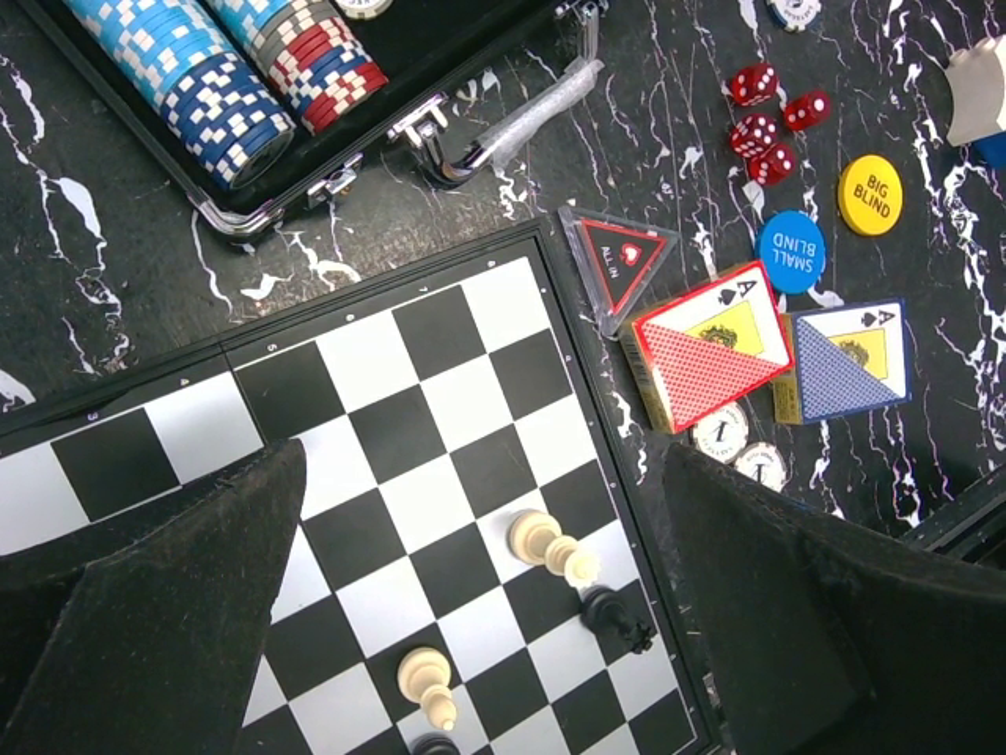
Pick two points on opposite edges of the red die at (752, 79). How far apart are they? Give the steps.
Actual size ≈ 2.1 cm
Edge pixels: (748, 67), (760, 102)
Apparent size = √((760 − 748)² + (102 − 67)²) = 37 px
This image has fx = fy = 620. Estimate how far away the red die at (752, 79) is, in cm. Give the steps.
Distance from the camera = focal length × actual size ÷ apparent size = 620 × 2.1 ÷ 37 = 35.2 cm
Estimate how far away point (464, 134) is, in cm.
30.6
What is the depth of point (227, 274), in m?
0.273
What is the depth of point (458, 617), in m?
0.292
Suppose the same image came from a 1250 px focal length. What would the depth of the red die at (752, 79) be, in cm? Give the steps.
Distance from the camera = focal length × actual size ÷ apparent size = 1250 × 2.1 ÷ 37 = 70.9 cm
